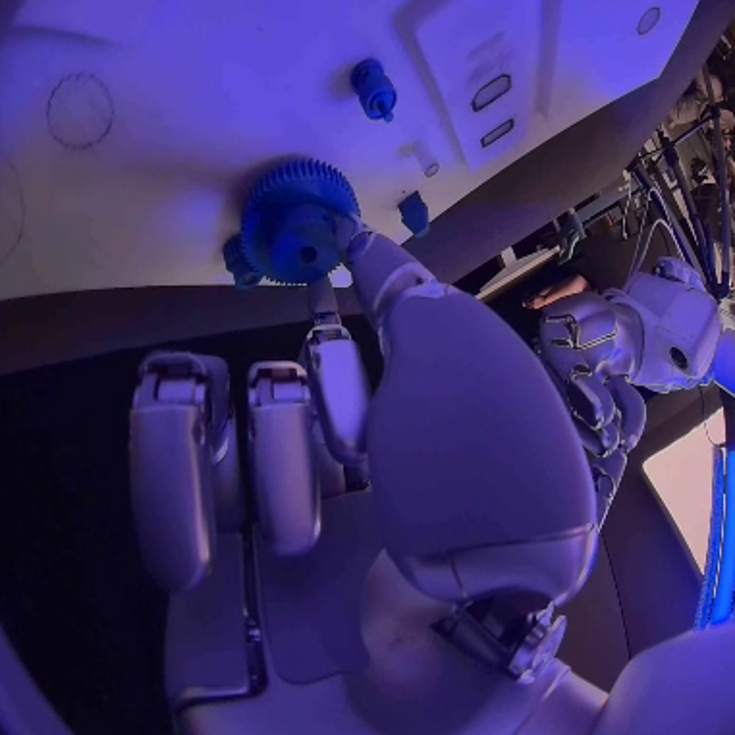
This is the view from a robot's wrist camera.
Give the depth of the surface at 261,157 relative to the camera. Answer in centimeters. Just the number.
9.0

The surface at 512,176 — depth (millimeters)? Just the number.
197

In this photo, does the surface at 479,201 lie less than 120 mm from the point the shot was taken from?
no

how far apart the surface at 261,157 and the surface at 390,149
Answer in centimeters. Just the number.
6.8

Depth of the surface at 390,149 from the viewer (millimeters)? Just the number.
118

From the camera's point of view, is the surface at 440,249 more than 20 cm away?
yes

